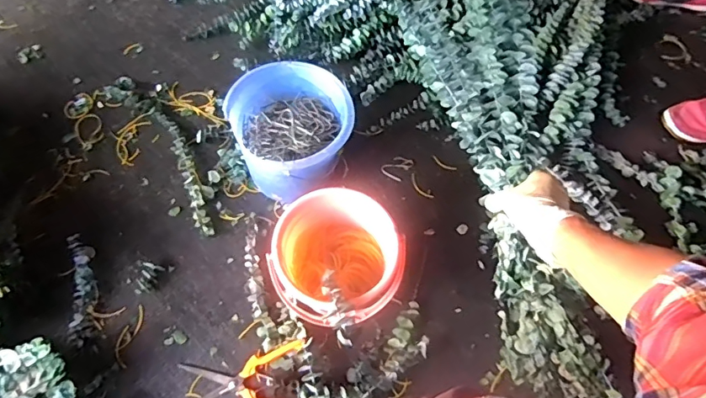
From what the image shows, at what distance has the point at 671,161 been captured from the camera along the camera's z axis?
40.24 inches

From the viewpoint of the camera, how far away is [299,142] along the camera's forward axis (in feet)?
2.797

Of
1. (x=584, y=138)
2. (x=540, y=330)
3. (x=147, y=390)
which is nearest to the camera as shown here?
(x=540, y=330)

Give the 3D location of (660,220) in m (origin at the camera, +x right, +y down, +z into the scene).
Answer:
(0.567, 0.037, 0.947)

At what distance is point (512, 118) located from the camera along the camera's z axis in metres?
0.616

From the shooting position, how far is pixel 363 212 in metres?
0.771

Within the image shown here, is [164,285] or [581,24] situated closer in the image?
[164,285]

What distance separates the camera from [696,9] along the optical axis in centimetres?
123.6

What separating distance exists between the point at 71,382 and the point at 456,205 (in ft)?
2.372

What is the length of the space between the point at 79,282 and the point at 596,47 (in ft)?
3.696

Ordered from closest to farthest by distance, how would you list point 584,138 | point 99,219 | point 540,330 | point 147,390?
point 540,330
point 147,390
point 99,219
point 584,138

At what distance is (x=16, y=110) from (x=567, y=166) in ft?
3.865

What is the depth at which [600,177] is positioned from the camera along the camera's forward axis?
954 mm

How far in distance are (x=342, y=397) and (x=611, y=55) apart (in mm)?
928

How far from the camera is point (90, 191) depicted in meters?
0.930

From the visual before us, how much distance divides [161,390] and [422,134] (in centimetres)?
68.2

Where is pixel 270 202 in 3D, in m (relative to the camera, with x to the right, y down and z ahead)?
(-0.166, 0.006, 0.950)

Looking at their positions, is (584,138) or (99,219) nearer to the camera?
(99,219)

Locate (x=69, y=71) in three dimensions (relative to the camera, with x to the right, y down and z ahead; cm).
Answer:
(-66.9, -29.9, 106.7)

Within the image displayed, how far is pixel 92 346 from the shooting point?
30.99 inches

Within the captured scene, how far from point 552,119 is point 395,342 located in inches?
21.83

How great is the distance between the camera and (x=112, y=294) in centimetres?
83.8

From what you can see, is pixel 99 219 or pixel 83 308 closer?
pixel 83 308
